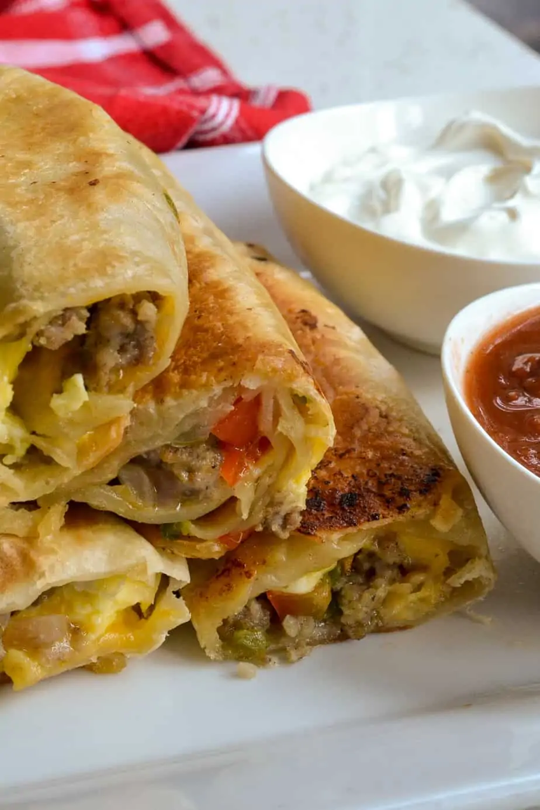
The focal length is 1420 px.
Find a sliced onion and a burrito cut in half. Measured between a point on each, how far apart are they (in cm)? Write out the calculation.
Sliced onion: at (37, 632), depth ≈ 33.3 cm
Burrito cut in half: at (352, 511), depth ≈ 34.0 cm
Difference in the image plane ≈ 7.9 cm
Depth difference = 34.0 − 33.3 = 0.7 cm
Total distance = √(difference in the image plane² + depth difference²) = √(7.9² + 0.7²) = 7.9 cm
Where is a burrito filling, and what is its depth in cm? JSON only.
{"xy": [350, 597], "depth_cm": 35.1}
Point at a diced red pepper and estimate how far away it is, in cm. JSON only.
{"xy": [302, 601], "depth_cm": 35.1}
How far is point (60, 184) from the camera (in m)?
0.325
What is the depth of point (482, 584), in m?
0.355
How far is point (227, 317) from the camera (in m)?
0.332
